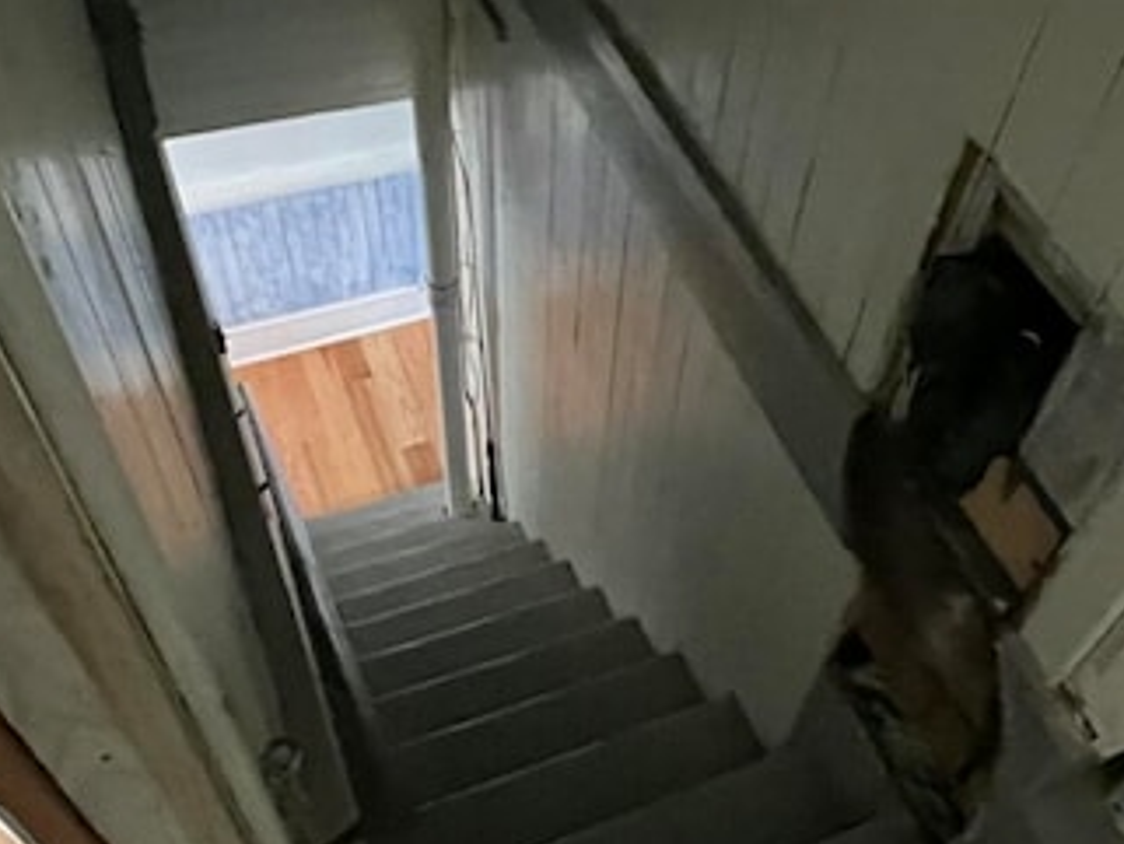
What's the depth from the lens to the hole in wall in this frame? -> 1.32 metres
